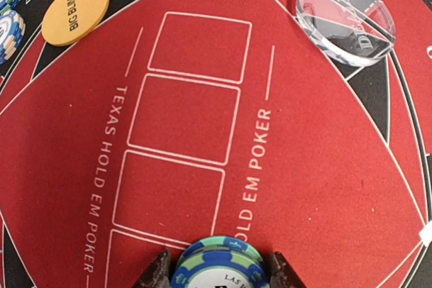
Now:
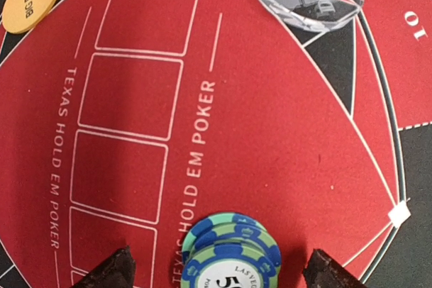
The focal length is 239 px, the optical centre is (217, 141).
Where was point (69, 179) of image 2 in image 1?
[112, 200]
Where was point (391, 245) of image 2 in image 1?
[422, 263]
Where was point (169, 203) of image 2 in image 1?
[223, 228]
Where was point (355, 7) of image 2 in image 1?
[387, 44]
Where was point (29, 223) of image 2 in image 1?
[59, 244]
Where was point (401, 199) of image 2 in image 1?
[429, 219]
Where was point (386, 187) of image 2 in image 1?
[417, 209]
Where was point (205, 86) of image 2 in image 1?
[261, 114]
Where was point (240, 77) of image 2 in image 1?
[293, 107]
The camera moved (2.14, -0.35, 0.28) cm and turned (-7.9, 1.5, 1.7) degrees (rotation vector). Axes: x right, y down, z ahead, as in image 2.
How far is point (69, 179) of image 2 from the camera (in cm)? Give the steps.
Match in image 1: (112, 200)
Lens distortion: too large to triangulate
Depth by eye ≈ 9.8 cm
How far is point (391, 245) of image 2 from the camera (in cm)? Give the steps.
Match in image 1: (422, 263)
Lens distortion: too large to triangulate
Depth by eye ≈ 9.8 cm
